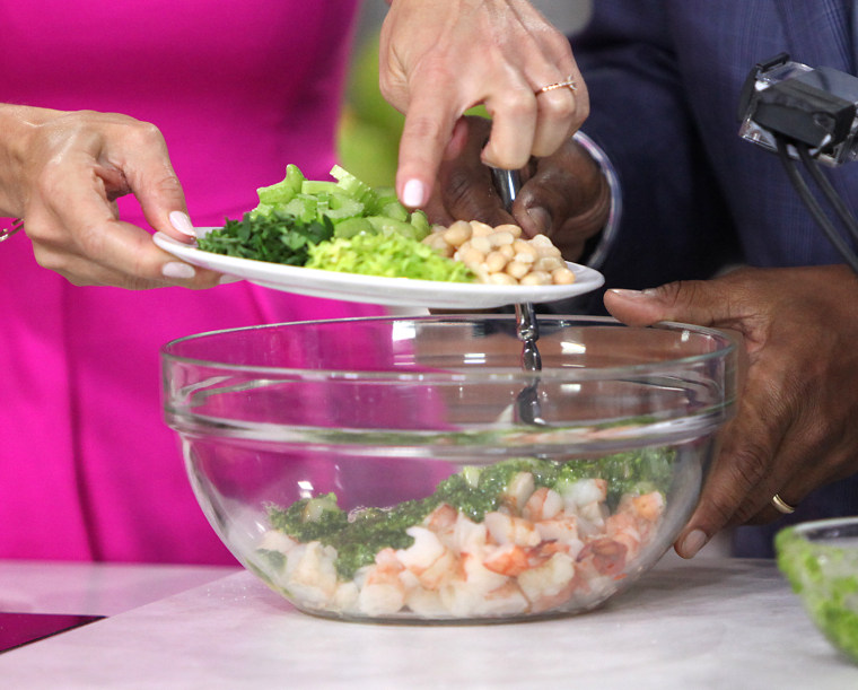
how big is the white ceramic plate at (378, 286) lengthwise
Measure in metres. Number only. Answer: 0.205
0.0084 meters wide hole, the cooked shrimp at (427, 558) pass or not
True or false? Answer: False.
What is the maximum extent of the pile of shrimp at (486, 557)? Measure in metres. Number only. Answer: 0.175
